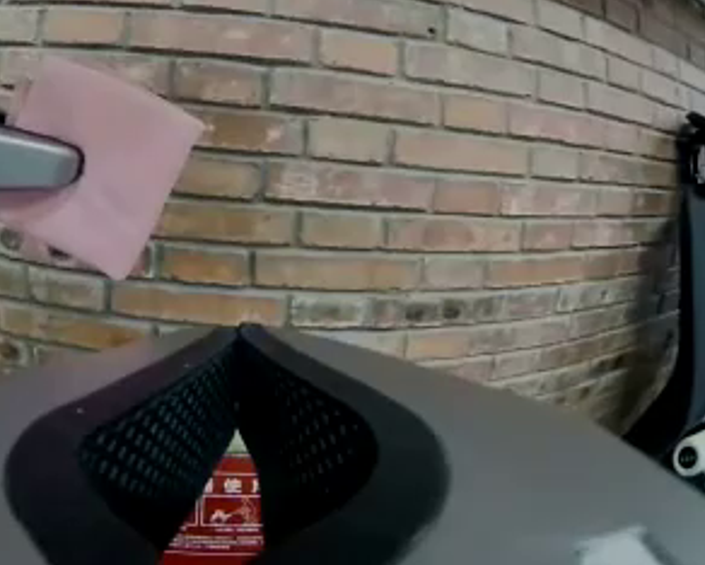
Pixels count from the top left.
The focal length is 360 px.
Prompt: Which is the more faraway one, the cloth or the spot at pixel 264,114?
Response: spot at pixel 264,114

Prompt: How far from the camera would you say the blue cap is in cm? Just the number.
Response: Blue cap not visible

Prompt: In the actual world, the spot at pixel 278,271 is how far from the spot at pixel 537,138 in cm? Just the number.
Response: 45.0

